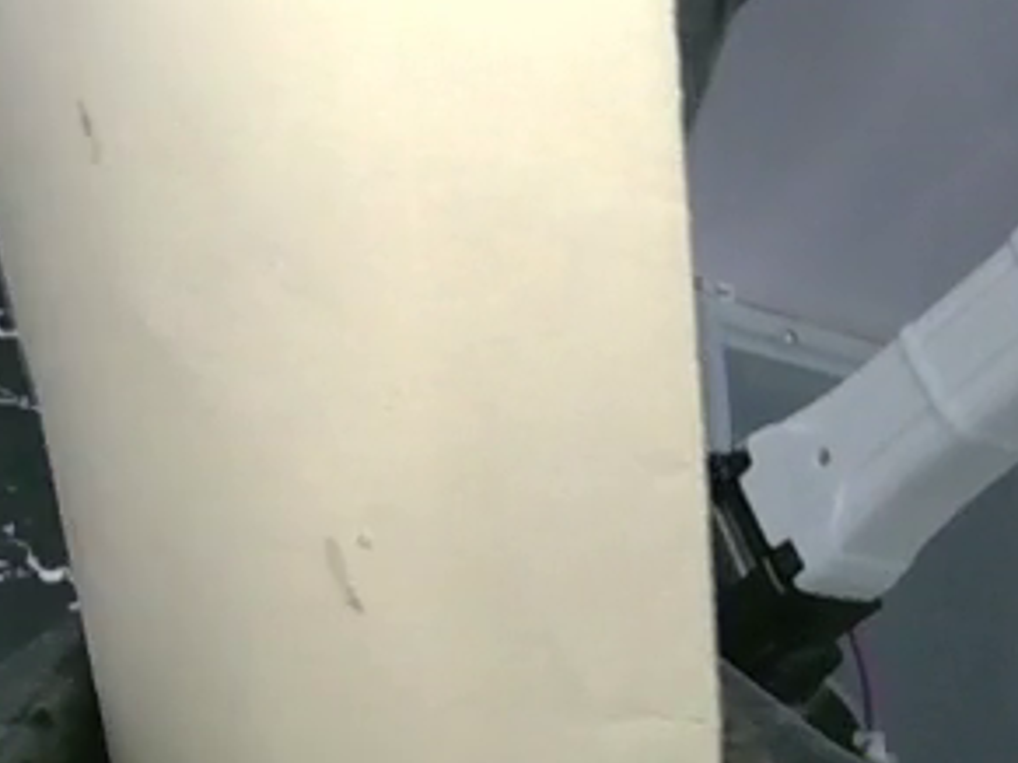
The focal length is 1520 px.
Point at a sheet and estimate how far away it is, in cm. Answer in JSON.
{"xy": [306, 43], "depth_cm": 9.3}
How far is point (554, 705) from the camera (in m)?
0.100
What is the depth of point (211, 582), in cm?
10.3
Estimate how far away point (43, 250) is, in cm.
10.5
